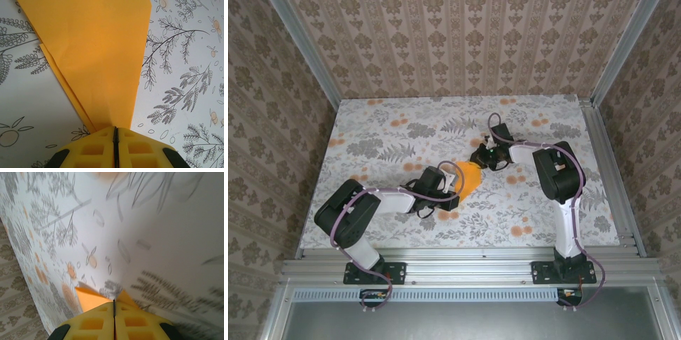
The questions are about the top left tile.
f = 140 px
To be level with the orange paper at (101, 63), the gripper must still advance 0.02 meters.
